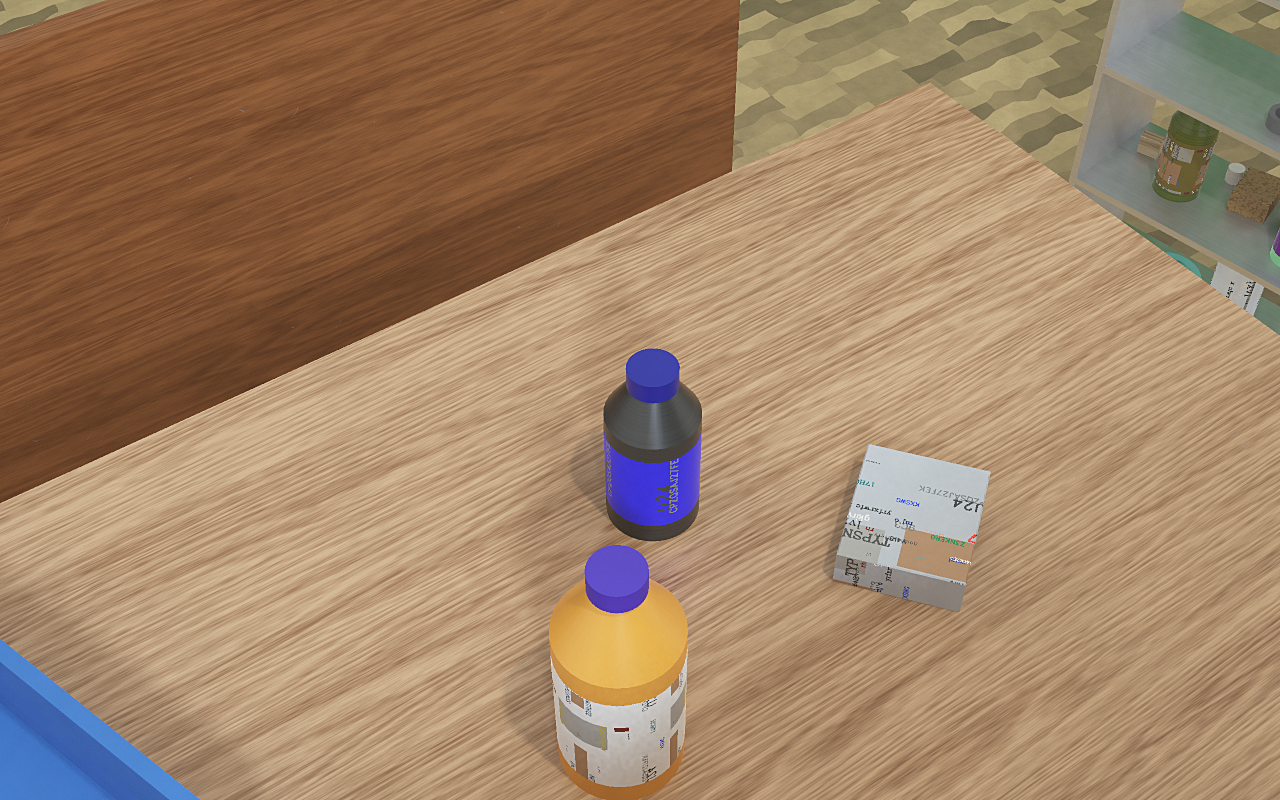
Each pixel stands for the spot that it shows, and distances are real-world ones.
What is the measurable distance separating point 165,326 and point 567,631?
671 millimetres

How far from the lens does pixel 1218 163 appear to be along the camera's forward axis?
91.57 inches

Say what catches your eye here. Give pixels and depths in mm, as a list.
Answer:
- box [912, 527]: 911 mm

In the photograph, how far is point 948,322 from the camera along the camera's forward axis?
1.06 m

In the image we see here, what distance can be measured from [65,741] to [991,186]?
0.74 m

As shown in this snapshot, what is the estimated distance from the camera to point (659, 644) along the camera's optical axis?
746 millimetres

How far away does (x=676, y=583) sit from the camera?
918 millimetres

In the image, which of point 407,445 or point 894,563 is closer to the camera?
point 894,563

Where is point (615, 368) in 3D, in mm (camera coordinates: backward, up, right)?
(-1037, 21, -16)

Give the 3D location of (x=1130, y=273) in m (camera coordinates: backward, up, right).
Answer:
(-1.097, 0.088, 0.343)

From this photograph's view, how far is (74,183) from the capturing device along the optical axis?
1.16 m

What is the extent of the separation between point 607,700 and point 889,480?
264mm

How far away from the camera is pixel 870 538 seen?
90.5cm

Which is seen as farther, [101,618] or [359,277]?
[359,277]

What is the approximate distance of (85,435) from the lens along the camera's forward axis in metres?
1.32

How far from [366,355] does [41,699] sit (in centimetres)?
33.7

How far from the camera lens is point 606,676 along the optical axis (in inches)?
29.22

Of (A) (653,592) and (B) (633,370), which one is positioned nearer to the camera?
(A) (653,592)
